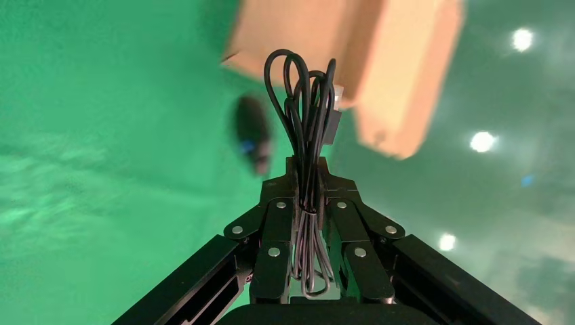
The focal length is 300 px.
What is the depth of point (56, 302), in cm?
33.3
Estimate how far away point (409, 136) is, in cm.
52.6
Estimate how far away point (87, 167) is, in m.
0.323
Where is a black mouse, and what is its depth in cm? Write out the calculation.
Pixel: (252, 124)
Edges: (249, 96), (257, 173)
Apparent span = √((257 − 249)² + (173 − 96)²) = 77 px
Physical span ≈ 10.3 cm
Depth = focal length × physical span / apparent span = 300 × 10.3 / 77 = 40.1 cm
